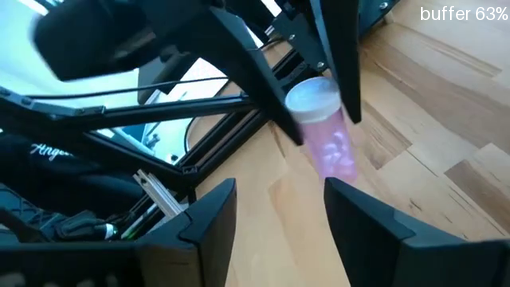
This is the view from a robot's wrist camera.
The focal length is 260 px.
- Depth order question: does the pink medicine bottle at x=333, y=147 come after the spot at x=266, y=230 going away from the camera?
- No
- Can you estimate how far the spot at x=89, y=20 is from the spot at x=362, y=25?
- 34.1 centimeters
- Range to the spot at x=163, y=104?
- 36.4 centimeters
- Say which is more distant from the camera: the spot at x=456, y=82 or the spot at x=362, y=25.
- The spot at x=362, y=25
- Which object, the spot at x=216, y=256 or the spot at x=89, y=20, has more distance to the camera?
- The spot at x=89, y=20
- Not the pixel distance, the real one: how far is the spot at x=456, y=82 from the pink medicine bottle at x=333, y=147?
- 21.3 centimeters
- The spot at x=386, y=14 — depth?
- 35.2 centimeters
